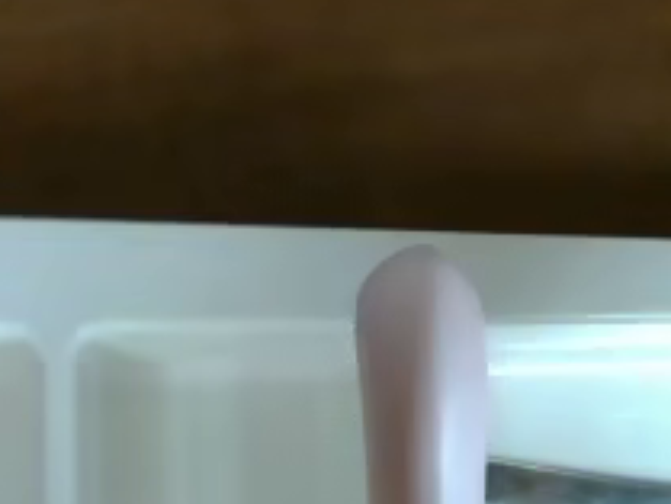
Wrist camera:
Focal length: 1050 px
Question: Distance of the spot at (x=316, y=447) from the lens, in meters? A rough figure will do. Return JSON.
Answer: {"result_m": 0.27}

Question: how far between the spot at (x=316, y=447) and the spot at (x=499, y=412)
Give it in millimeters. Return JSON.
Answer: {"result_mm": 54}

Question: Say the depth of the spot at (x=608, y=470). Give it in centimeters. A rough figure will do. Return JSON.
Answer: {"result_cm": 30}

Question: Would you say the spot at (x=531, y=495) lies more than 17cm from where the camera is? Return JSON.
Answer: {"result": true}

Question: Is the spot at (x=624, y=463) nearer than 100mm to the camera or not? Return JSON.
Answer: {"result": false}

